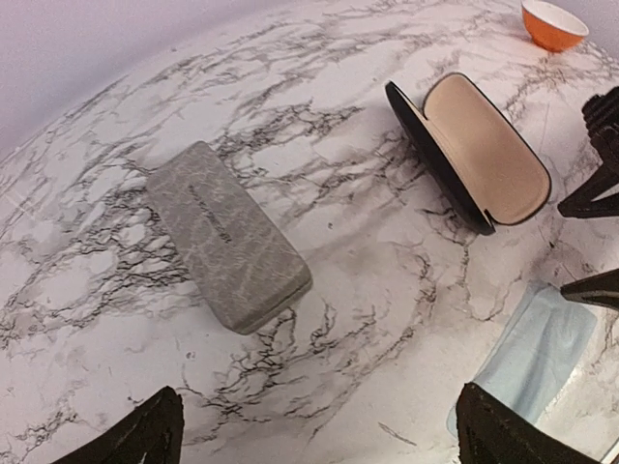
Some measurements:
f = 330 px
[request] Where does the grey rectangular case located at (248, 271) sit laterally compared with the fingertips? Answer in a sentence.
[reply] In the left-right direction, the grey rectangular case is displaced from the claw by 4.3 cm left.
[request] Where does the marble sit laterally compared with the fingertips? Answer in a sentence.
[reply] In the left-right direction, the marble is displaced from the claw by 2.3 cm right.
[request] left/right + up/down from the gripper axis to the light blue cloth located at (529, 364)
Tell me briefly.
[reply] Go 14.8 cm right and 6.9 cm down.
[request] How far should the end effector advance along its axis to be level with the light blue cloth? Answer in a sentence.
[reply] Only counting the approach direction, the light blue cloth is forward of the fingertip plane by 6.8 cm.
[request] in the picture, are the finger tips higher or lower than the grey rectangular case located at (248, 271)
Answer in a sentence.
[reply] The finger tips are lower in the picture.
